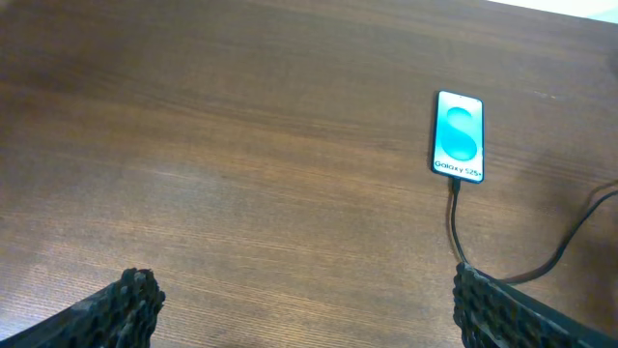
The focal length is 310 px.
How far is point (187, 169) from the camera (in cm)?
41.8
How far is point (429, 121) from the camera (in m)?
0.49
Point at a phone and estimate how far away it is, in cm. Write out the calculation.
Position in the image: (458, 162)
Endpoints: (434, 135), (483, 138)
Apparent size = sqrt((483 - 434)^2 + (138 - 135)^2) = 49 px
Real size ≈ 7.9 cm
Depth = focal length * real size / apparent size = 310 * 7.9 / 49 = 50.0 cm
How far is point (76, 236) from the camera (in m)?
0.37
